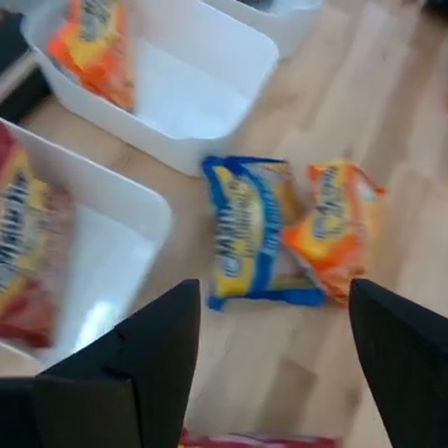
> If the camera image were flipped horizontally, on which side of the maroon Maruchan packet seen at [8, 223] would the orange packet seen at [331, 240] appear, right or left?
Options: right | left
left
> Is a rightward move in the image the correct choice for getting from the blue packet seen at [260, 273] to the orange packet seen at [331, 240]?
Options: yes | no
yes
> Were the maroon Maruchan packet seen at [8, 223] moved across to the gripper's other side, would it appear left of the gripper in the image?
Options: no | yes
no
